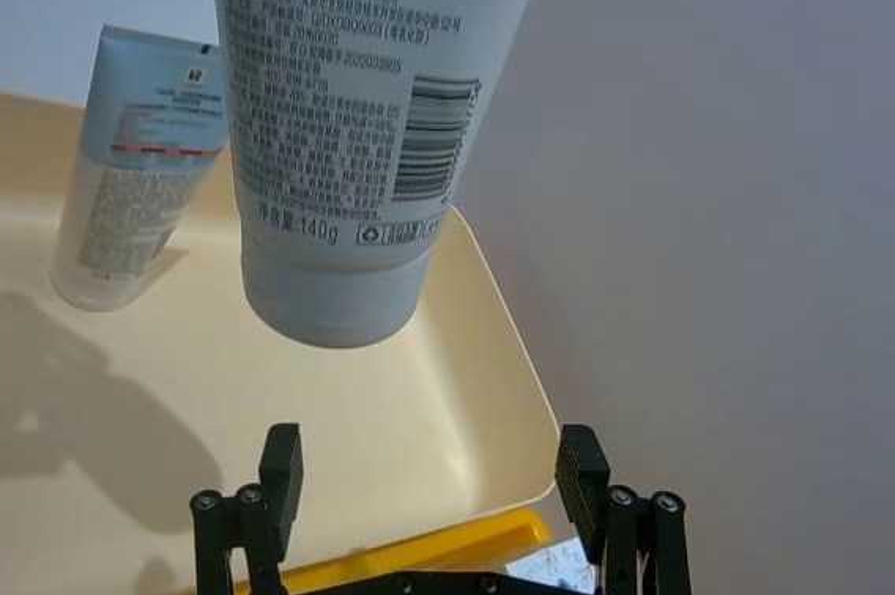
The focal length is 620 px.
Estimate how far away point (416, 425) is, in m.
0.435
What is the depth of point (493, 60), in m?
0.113
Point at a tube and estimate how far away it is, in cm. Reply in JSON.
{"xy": [155, 136], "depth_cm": 26.3}
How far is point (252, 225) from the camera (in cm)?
13.7
